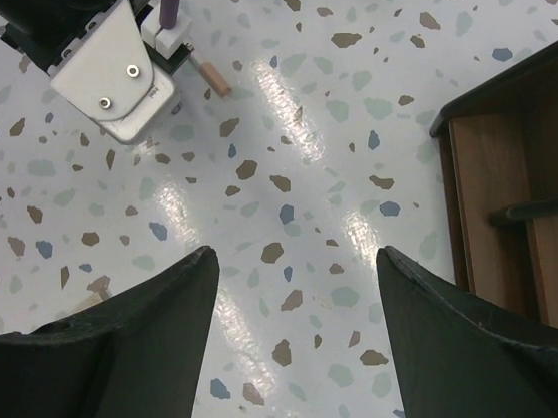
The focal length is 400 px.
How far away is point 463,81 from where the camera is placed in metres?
0.312

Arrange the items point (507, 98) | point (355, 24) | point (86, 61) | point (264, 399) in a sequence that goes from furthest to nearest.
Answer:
point (355, 24) > point (264, 399) > point (507, 98) > point (86, 61)

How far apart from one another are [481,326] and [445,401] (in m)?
0.020

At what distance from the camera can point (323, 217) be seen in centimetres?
31.4

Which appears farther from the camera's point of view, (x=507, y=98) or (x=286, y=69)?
(x=286, y=69)

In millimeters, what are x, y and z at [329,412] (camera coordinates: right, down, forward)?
(38, 153, 294)

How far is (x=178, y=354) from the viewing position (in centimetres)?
10.7

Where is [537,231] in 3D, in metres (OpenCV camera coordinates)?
(0.143, 0.012, 0.209)

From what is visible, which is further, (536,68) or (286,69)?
(286,69)

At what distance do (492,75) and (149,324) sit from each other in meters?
0.328

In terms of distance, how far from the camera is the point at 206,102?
0.343 m

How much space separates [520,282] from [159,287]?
9.19 inches

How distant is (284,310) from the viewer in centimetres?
30.9

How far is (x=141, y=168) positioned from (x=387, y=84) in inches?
8.62

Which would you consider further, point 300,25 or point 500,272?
point 300,25

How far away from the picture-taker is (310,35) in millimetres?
337

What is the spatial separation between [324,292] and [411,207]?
0.095 metres

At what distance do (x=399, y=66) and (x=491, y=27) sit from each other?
3.26 inches

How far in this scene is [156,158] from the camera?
34.2 centimetres

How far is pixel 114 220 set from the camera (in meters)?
0.339

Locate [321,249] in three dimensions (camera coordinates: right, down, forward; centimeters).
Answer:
(3.3, 3.2, 31.1)

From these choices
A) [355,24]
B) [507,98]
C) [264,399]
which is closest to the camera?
[507,98]

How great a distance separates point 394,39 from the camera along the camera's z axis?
1.067 feet
